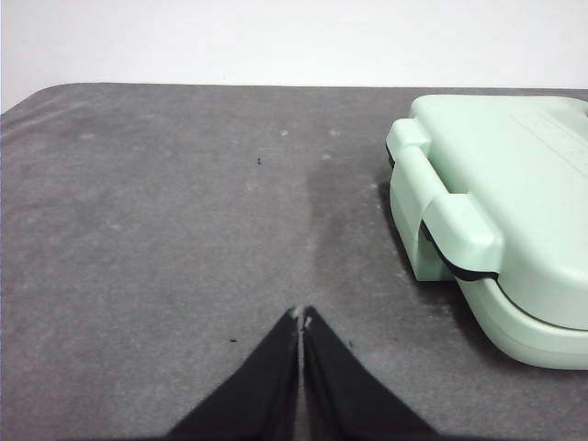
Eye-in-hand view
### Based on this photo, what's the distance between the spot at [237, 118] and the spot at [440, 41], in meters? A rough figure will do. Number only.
0.35

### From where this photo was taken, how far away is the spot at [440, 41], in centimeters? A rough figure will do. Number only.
66

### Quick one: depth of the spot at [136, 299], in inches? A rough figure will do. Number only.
11

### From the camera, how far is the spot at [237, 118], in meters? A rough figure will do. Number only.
0.56

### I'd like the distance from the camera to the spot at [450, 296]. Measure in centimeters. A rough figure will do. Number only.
29

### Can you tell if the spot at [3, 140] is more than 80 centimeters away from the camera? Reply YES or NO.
NO.

